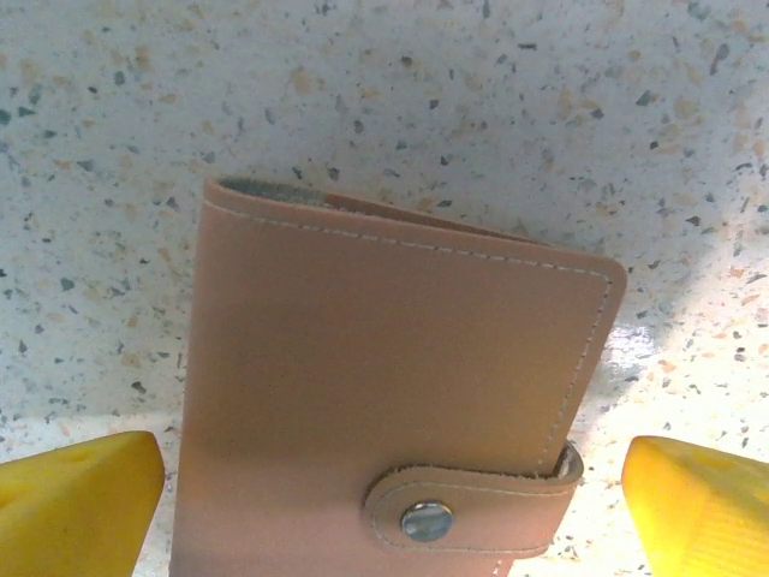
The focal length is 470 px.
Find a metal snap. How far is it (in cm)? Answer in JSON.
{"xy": [427, 519], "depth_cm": 9.0}
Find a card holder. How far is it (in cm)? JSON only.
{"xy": [385, 373], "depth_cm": 8.0}
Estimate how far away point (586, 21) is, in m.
0.080
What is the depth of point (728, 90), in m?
0.085
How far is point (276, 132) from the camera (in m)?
0.085
